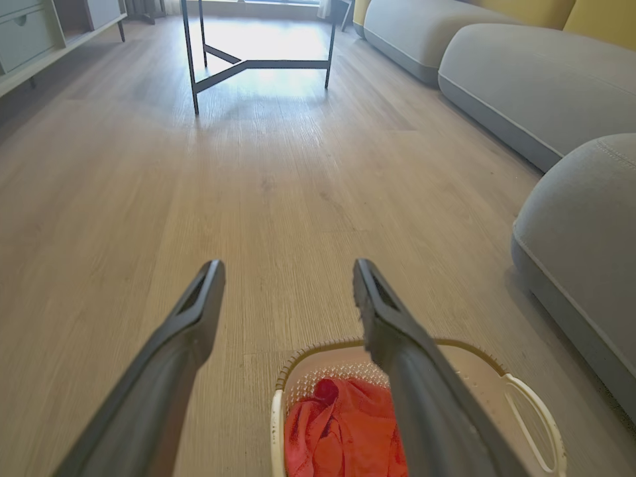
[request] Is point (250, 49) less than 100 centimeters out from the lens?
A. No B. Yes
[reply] A
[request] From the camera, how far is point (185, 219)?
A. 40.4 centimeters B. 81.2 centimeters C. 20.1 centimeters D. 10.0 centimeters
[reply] B
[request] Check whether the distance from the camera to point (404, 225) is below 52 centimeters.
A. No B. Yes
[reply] A
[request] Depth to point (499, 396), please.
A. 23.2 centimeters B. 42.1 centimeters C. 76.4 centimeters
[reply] B
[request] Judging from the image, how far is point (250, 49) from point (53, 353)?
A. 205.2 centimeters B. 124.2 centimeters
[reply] A
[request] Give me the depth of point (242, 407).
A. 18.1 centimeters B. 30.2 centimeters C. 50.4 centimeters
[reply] C
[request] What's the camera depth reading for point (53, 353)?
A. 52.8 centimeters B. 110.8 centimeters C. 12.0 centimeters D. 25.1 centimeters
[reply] A
